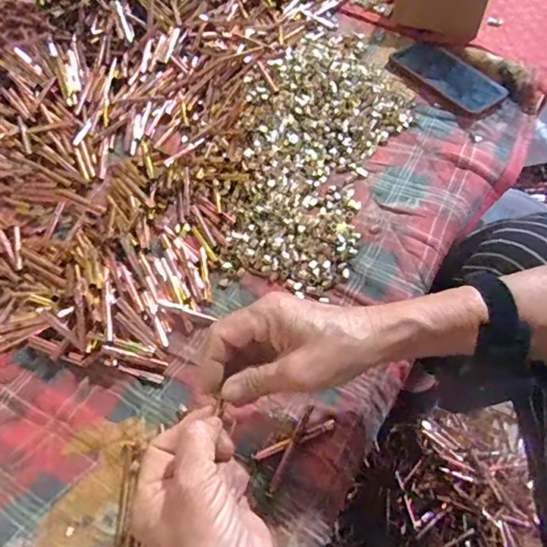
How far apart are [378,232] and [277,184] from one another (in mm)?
123

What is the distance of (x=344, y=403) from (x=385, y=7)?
593 mm

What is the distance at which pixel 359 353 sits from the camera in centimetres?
31.3

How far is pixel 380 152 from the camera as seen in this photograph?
1.791 feet

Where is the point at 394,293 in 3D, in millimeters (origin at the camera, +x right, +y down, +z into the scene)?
(120, 19, 457)

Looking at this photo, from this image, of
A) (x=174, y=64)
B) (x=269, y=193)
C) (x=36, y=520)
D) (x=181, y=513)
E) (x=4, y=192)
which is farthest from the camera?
(x=174, y=64)

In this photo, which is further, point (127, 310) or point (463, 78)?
point (463, 78)

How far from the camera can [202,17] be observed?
2.111ft

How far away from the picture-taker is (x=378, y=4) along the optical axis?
0.682m

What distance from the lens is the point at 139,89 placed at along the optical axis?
0.612 meters

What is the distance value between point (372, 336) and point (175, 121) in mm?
415

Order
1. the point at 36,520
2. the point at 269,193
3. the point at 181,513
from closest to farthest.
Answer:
the point at 181,513 → the point at 36,520 → the point at 269,193

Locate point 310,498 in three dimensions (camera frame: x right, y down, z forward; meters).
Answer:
(0.031, 0.177, 0.392)

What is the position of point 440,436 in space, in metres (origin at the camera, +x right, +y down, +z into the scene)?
(0.268, 0.258, 0.761)

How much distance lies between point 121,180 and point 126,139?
0.080 metres

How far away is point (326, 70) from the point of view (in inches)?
22.35

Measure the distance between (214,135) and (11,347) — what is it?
302 millimetres

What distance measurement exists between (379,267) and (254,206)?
147 mm

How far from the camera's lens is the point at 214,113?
0.577m

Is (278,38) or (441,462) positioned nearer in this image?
(278,38)

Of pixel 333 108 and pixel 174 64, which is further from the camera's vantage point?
pixel 174 64

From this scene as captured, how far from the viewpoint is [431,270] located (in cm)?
47.0

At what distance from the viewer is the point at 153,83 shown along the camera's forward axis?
61.4 centimetres
